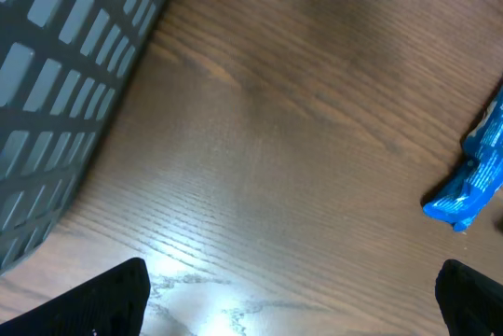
tool-frame move to the grey basket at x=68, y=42 (mm): left by 122, up by 62, forward by 107
